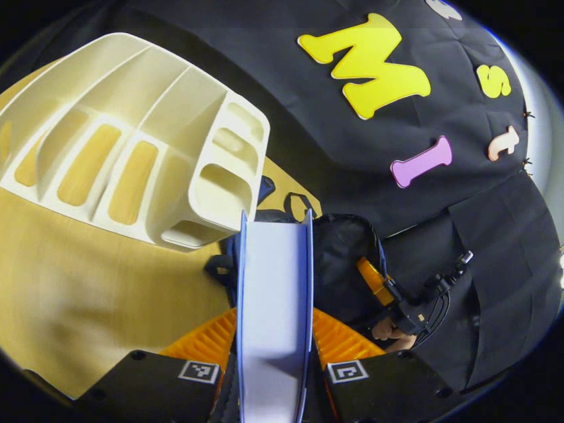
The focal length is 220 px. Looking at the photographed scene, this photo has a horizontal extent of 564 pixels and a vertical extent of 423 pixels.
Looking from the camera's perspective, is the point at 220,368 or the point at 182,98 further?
the point at 182,98

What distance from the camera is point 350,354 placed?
0.07 metres

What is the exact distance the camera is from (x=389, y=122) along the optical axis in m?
0.56

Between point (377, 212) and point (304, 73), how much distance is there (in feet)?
2.23

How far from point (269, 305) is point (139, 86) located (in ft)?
1.22

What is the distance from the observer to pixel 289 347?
0.272ft

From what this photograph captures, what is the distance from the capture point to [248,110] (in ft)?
1.02

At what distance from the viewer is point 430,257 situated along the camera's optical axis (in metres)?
0.89

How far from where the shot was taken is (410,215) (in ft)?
2.74

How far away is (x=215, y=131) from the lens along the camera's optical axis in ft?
0.85

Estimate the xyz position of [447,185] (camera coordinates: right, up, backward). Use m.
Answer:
(0.719, 0.137, -0.719)

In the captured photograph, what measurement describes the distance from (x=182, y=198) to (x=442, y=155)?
2.816 feet

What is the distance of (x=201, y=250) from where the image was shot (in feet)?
1.14

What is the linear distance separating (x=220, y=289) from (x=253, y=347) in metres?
0.29

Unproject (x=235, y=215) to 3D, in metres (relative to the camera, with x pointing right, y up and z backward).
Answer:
(-0.058, -0.005, -0.264)

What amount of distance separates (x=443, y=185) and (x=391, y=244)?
393mm

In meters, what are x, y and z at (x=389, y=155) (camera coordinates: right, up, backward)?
(0.378, 0.227, -0.658)

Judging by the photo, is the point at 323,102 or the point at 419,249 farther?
the point at 419,249

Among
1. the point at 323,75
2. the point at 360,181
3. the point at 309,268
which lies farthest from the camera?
the point at 360,181

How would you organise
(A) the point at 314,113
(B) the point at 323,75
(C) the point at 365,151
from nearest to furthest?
(B) the point at 323,75, (A) the point at 314,113, (C) the point at 365,151

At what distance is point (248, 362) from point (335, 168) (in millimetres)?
737

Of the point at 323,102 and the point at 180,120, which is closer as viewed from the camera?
the point at 180,120

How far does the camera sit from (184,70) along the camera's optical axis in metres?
0.23
